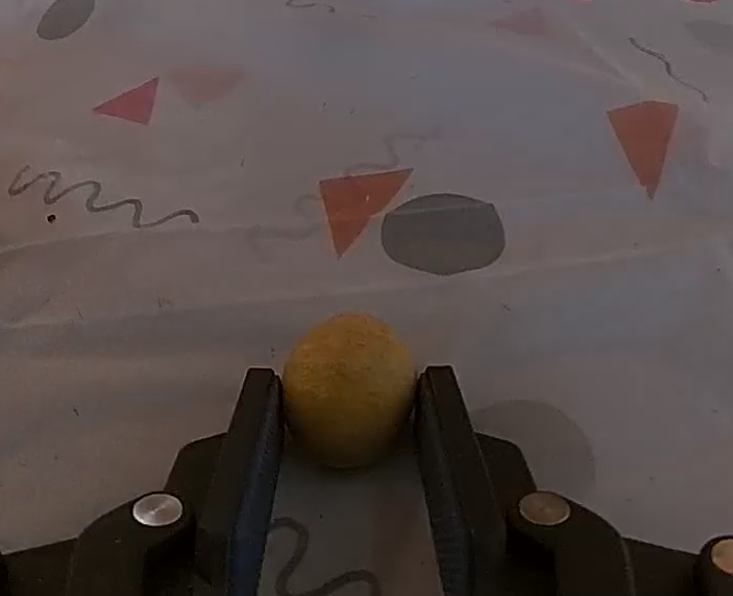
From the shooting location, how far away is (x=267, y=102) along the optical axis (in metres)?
0.20

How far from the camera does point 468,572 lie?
0.08 m

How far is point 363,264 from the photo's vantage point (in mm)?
153

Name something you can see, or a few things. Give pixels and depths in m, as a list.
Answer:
- small yellow fruit (348, 404): 0.113 m

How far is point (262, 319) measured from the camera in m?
0.14

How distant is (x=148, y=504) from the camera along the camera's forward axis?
0.08m

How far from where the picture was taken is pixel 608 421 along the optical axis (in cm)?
12.3

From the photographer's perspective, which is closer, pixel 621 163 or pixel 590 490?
pixel 590 490

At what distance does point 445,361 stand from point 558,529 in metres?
0.06

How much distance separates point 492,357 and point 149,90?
0.488 feet

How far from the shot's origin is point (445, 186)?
167 millimetres

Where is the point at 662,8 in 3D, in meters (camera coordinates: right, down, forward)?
(0.124, -0.115, 0.226)

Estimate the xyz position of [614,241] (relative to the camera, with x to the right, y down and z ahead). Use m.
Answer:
(0.062, -0.013, 0.151)

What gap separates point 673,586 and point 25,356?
0.14m

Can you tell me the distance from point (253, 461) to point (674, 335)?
9.6 centimetres

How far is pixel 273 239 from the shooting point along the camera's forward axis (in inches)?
6.26

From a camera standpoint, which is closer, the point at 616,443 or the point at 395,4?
the point at 616,443
